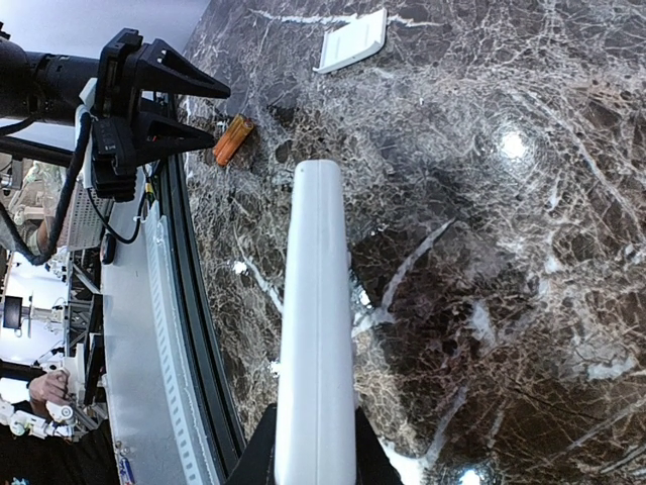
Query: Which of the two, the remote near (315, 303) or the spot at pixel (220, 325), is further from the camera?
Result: The spot at pixel (220, 325).
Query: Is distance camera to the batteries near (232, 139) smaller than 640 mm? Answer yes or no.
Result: Yes.
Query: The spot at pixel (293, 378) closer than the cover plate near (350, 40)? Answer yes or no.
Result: Yes.
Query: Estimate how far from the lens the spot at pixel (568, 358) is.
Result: 81 mm.
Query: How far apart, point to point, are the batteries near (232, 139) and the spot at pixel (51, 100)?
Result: 147 mm.
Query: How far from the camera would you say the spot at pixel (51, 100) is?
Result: 187 mm.
